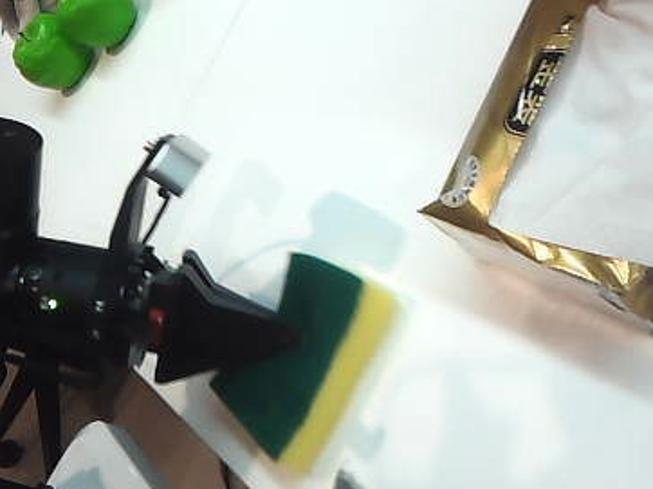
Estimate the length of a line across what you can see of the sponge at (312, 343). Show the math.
Real span ≈ 10.9 cm
Opposite edges: (254, 435), (355, 277)
Apparent span = √((355 − 254)² + (435 − 277)²) = 188 px
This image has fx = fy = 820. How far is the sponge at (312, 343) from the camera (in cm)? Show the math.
Distance from the camera = focal length × real span ÷ apparent span = 820 × 10.9 ÷ 188 = 47.5 cm
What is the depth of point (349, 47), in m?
0.57
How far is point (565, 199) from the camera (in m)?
0.32
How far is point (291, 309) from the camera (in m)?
0.47
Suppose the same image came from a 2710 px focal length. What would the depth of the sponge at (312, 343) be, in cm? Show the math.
Distance from the camera = focal length × real span ÷ apparent span = 2710 × 10.9 ÷ 188 = 157.1 cm
